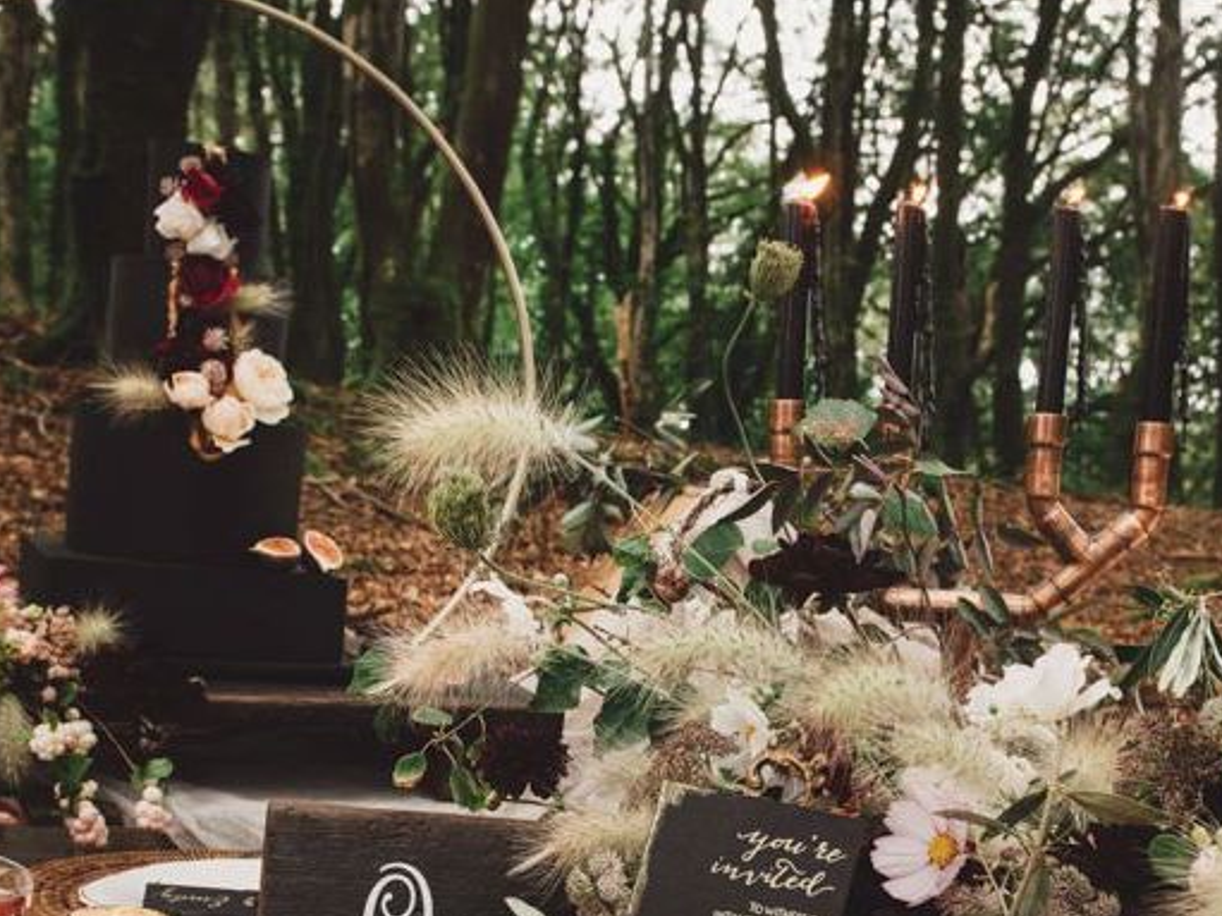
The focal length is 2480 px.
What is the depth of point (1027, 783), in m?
0.983
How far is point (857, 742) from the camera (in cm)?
102.1
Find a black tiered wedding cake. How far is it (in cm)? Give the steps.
Position in the image: (197, 450)
Edge pixels: (182, 149), (206, 670)
Apparent size = sqrt((206 - 182)**2 + (670 - 149)**2) = 522 px
True size ~ 40.7 cm
Depth = focal length * true size / apparent size = 2480 * 40.7 / 522 = 193.4 cm
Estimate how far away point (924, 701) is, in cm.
100.5
